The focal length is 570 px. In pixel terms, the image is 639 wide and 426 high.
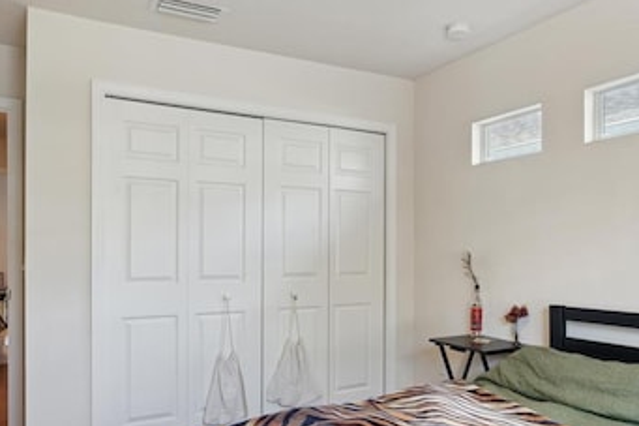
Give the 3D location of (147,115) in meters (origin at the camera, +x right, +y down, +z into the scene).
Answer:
(-0.99, -0.56, 3.68)

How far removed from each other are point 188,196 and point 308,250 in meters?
0.87

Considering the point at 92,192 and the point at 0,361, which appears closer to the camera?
the point at 92,192

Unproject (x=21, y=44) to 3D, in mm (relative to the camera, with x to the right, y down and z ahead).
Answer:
(-1769, -993, 3932)

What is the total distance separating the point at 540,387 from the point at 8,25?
347 centimetres

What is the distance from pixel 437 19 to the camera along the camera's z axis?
331 cm

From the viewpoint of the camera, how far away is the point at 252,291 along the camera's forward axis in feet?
12.6

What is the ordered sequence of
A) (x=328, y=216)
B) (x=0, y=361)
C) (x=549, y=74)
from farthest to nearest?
(x=0, y=361) → (x=328, y=216) → (x=549, y=74)

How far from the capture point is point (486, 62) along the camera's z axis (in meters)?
3.67

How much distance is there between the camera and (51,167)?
11.2ft

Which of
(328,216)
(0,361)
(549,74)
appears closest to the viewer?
(549,74)

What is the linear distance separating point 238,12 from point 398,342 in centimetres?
244

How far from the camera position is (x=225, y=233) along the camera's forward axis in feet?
12.5

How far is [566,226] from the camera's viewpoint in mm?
2954

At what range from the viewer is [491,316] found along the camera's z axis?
3.43 meters

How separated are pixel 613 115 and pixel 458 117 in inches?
48.3

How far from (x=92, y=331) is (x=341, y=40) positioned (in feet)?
7.38

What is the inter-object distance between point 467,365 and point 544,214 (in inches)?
42.1

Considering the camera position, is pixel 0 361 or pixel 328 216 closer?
pixel 328 216

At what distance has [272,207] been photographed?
13.0ft

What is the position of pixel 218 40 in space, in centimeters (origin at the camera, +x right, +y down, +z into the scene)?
(-59, -103, 378)

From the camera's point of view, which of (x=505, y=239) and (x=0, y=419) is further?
(x=0, y=419)

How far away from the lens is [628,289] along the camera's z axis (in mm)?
2568
